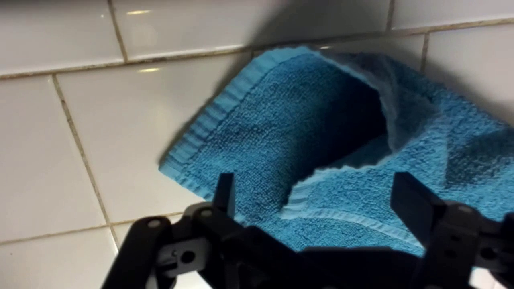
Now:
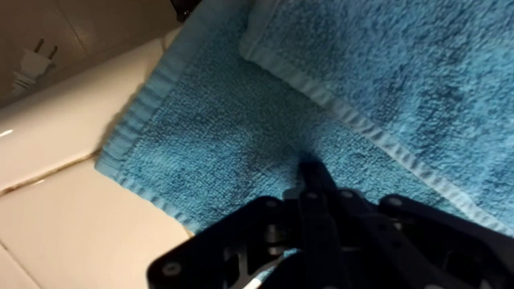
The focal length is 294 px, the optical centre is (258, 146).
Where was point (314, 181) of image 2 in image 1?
on the gripper
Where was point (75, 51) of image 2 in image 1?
out of view
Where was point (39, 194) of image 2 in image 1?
out of view
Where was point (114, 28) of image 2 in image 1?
out of view
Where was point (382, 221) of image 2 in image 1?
on the gripper
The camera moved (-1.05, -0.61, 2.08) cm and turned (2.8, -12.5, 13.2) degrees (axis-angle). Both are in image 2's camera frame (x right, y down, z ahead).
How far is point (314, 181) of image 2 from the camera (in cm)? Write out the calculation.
Match in image 1: it moves with the camera, so can't triangulate
Depth by eye ≈ 14.2 cm
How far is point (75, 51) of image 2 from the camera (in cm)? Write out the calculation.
Match in image 1: out of view, so can't triangulate
Depth by eye ≈ 104.6 cm
